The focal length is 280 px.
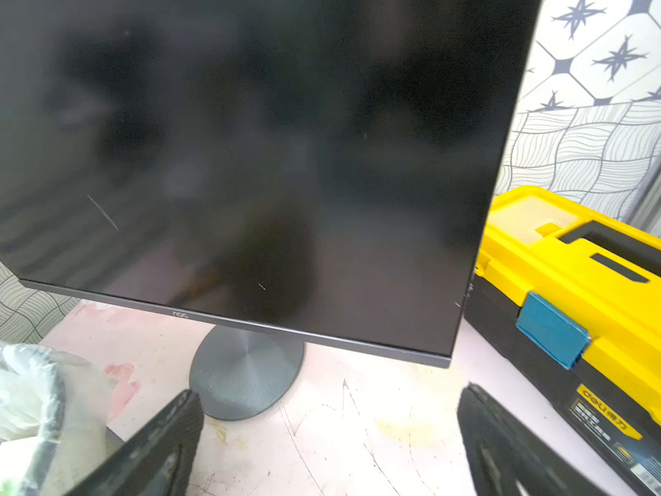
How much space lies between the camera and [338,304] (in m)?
0.25

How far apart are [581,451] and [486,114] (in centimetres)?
41.4

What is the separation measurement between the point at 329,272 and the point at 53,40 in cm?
23.5

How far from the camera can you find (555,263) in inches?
12.49

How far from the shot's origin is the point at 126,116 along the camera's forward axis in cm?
19.2

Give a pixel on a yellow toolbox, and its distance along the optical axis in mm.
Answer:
(621,300), 274 mm

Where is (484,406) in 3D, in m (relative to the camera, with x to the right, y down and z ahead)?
(0.046, 0.044, 0.083)

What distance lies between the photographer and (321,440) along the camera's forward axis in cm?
38.3

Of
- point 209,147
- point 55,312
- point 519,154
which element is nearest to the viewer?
point 209,147

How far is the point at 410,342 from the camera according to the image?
0.26 m

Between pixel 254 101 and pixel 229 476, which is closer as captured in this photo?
pixel 254 101

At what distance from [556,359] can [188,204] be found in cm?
41.1

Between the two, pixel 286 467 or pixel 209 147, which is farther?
pixel 286 467

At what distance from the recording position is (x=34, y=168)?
0.830ft

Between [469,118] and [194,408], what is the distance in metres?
0.17

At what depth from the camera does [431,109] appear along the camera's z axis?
0.462 feet

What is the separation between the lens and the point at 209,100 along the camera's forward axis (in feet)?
0.56

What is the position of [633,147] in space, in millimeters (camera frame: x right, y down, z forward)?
(486, -151, 449)
